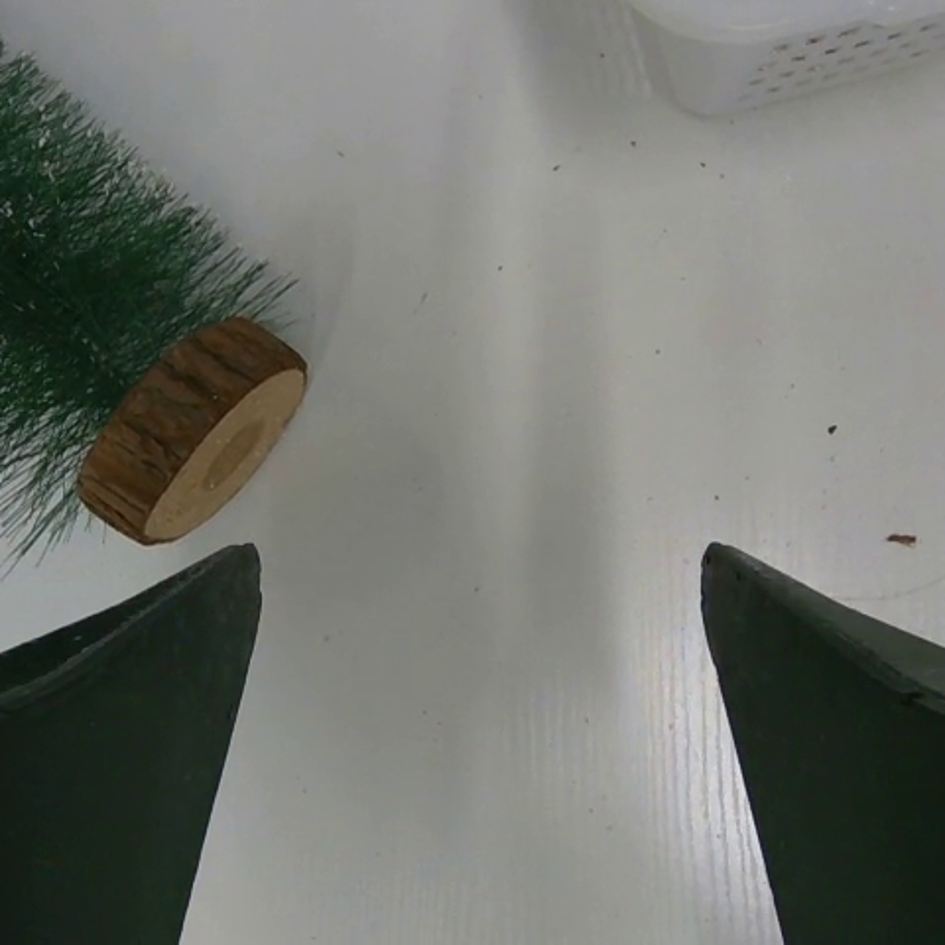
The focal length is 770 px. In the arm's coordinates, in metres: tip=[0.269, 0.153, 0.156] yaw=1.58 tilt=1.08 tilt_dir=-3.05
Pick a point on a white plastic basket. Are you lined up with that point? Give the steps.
White plastic basket: pixel (735, 54)
Where the gripper would land, going straight down: (541, 590)
Error right in the image: about 0.063 m
Error up in the image: about 0.142 m
Image right, in the arm's axes = (cos(yaw), sin(yaw)) = (cos(1.58), sin(1.58)) = (-0.009, 1.000)
Image up, in the arm's axes = (-sin(yaw), cos(yaw)) = (-1.000, -0.009)
Move = error right * image right + error up * image up = 0.063 * (-0.009, 1.000) + 0.142 * (-1.000, -0.009) = (-0.143, 0.062) m
Target = tip + move = (0.269, 0.153) + (-0.143, 0.062) = (0.126, 0.215) m
Length of the move = sqrt((-0.143)^2 + 0.062^2) = 0.156 m
Lined up (within 0.02 m)? 0.156 >= 0.02, so no
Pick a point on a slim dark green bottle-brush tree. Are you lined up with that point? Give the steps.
Slim dark green bottle-brush tree: pixel (56, 325)
Where the gripper would land, going straight down: (541, 590)
Error right in the image: about -0.171 m
Error up in the image: about 0.095 m
Image right, in the arm's axes = (cos(yaw), sin(yaw)) = (cos(1.58), sin(1.58)) = (-0.009, 1.000)
Image up, in the arm's axes = (-sin(yaw), cos(yaw)) = (-1.000, -0.009)
Move = error right * image right + error up * image up = -0.171 * (-0.009, 1.000) + 0.095 * (-1.000, -0.009) = (-0.093, -0.172) m
Target = tip + move = (0.269, 0.153) + (-0.093, -0.172) = (0.176, -0.019) m
Length of the move = sqrt((-0.093)^2 + (-0.172)^2) = 0.196 m
Lined up (within 0.02 m)? 0.196 >= 0.02, so no
